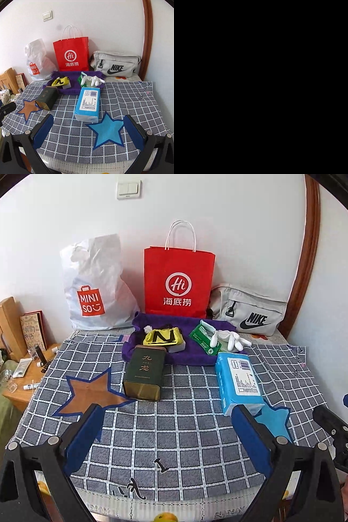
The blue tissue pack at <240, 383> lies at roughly 34 centimetres from the camera.
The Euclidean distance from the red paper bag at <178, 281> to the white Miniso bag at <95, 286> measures 26 centimetres.
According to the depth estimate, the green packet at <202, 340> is 51 centimetres from the camera.
